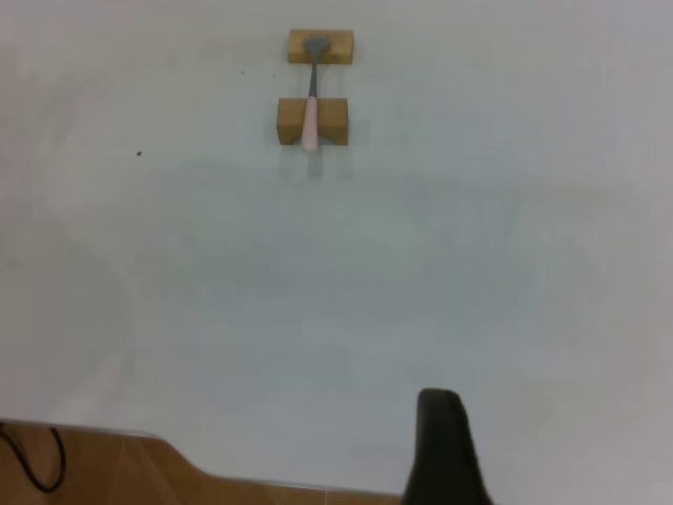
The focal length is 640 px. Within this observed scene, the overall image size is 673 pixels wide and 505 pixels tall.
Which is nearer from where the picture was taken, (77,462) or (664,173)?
(664,173)

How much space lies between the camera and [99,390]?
482 millimetres

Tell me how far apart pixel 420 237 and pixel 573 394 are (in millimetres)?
168

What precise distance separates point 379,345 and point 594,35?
387mm

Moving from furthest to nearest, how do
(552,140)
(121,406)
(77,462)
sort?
(77,462), (552,140), (121,406)

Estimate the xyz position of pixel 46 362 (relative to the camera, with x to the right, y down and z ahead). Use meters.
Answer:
(-0.217, 0.080, 0.493)

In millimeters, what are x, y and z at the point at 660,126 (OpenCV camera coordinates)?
(296, -118, 580)

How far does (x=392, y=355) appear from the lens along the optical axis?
0.489 meters

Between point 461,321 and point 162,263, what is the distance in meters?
0.246

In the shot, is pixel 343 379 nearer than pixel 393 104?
Yes

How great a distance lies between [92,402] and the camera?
47.8 cm

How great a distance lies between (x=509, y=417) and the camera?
0.465 meters

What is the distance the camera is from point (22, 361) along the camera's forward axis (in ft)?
1.621

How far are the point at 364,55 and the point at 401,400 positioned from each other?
34.1 centimetres

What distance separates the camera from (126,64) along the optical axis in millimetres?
628

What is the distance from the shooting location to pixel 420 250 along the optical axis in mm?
528

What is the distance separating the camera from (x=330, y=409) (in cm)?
47.1

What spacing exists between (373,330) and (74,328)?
235mm

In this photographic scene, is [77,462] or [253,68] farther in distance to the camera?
[77,462]

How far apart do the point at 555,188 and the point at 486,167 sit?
0.200 ft

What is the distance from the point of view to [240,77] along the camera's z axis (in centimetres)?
61.8

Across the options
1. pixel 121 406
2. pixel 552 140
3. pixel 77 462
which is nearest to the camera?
pixel 121 406

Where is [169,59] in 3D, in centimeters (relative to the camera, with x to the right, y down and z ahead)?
(-15.7, -19.4, 63.0)
